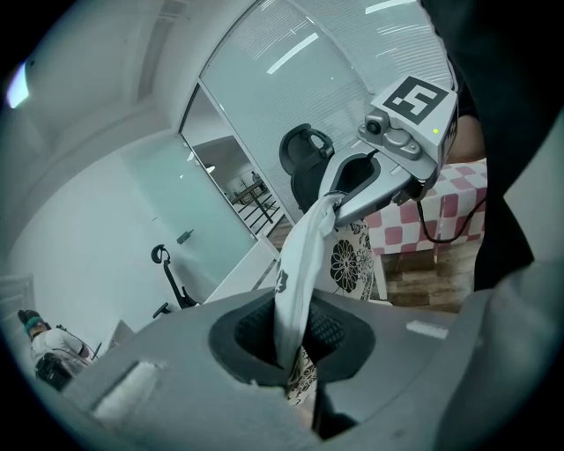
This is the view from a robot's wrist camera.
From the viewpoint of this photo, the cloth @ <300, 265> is 0.09 m away.
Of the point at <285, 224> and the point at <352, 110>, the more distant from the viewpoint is the point at <285, 224>.
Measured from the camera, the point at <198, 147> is 1.93 m away.
